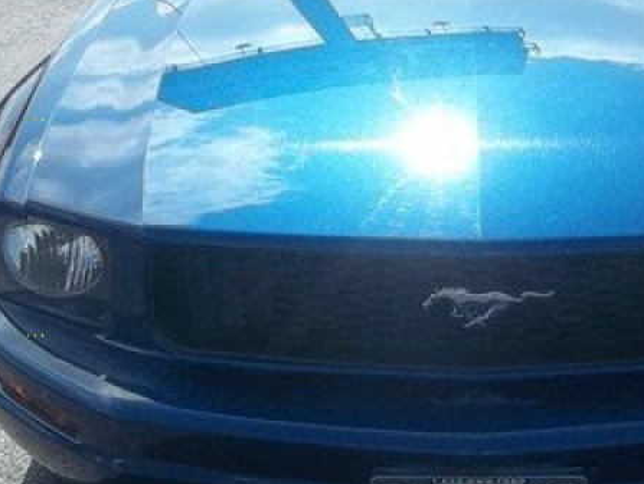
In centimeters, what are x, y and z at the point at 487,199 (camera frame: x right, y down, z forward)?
(27, -7, 206)

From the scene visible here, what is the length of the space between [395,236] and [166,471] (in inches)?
21.2

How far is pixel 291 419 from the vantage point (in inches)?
82.1

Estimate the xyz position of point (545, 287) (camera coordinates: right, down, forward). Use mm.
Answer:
(357, 73, 2054)

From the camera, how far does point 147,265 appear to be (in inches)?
85.3

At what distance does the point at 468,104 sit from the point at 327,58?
0.36 metres

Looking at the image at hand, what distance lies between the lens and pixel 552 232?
201 centimetres

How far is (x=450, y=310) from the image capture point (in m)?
2.07

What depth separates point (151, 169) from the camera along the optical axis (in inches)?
88.4

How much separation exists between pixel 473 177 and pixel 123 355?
66cm

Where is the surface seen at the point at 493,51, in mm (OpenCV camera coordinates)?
(332, -371, 2488)

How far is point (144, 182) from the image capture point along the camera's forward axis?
222 centimetres

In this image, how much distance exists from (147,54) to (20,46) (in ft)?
14.2

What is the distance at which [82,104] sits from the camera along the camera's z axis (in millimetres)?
2494

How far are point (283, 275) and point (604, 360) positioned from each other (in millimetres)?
543

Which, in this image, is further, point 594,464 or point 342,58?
point 342,58

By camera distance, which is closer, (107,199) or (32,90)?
(107,199)

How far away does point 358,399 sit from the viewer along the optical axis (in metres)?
2.11

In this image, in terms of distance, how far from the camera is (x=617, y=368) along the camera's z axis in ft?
6.87

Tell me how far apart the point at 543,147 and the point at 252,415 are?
65 centimetres
